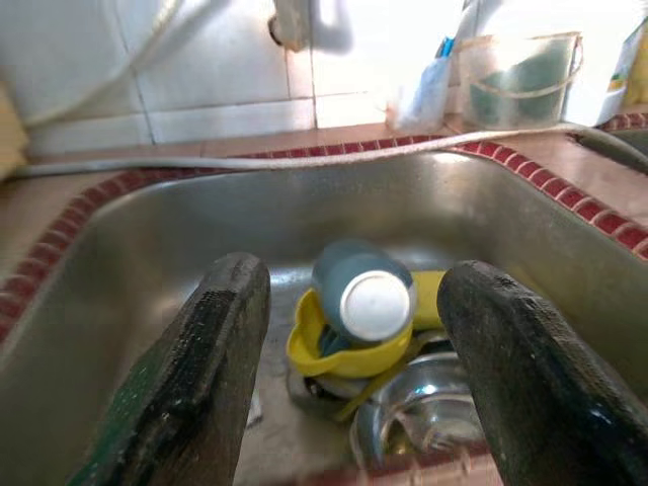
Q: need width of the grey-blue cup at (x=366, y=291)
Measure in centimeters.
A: 7.4
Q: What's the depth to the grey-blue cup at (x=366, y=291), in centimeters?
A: 30.7
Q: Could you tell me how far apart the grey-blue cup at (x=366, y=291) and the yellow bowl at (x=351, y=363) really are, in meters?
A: 0.067
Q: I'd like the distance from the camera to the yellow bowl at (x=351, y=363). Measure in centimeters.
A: 33.0
